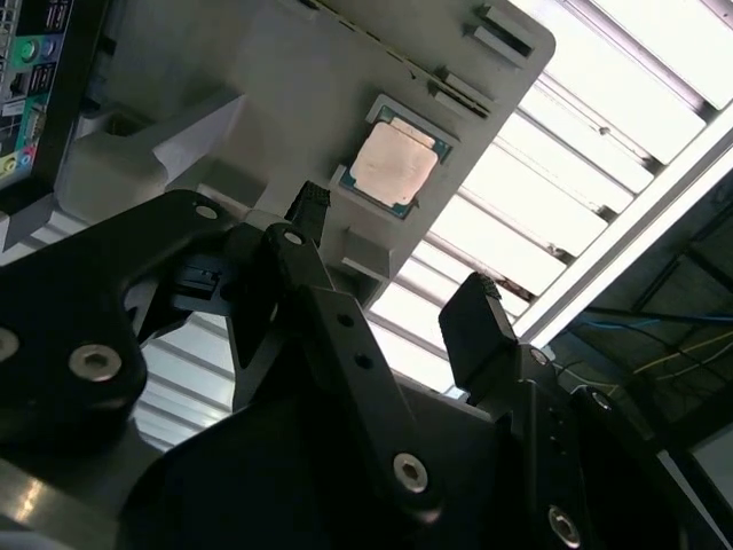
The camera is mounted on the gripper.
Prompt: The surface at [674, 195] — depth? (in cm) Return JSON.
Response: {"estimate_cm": 29.7}

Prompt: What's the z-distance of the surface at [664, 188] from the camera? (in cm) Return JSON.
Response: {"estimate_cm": 29.5}

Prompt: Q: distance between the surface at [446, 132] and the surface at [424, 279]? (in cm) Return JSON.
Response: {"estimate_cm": 11.2}

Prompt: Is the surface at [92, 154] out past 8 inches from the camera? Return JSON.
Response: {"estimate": false}

